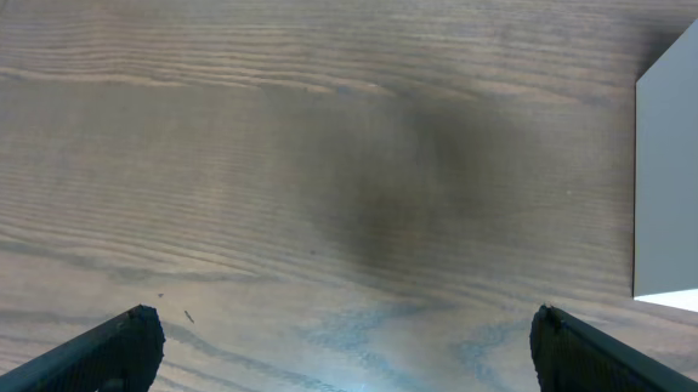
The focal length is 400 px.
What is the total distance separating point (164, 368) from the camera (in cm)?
31.5

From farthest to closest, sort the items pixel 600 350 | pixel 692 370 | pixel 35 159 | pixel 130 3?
pixel 130 3 > pixel 35 159 > pixel 692 370 > pixel 600 350

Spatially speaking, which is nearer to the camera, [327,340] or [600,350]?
[600,350]

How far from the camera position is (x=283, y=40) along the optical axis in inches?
15.88

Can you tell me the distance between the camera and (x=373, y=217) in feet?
1.09

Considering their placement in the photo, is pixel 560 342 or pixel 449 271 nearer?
pixel 560 342

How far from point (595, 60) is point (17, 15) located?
649 millimetres

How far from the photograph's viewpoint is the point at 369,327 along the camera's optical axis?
30.6 cm

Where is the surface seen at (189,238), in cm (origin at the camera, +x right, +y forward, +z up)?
(-14.1, 34.7, -3.8)

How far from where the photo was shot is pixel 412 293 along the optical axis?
12.19 inches

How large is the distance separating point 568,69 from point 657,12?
0.329ft

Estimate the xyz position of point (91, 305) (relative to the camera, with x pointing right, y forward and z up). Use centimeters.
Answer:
(-22.5, 33.9, -9.6)

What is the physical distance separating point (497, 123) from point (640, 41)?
0.495ft

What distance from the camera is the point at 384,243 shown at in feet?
1.06

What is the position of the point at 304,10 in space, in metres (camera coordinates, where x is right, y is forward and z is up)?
(-0.048, 0.413, 0.197)

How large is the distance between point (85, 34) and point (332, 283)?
0.41m

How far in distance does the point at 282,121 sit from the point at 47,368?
1.067 feet

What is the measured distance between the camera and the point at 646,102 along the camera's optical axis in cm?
31.6

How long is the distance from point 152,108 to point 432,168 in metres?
0.29

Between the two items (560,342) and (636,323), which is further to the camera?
(636,323)

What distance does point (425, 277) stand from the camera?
0.31 metres

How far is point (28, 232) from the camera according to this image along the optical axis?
0.37 metres

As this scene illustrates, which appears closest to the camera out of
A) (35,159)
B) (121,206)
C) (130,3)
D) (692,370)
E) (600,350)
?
(600,350)
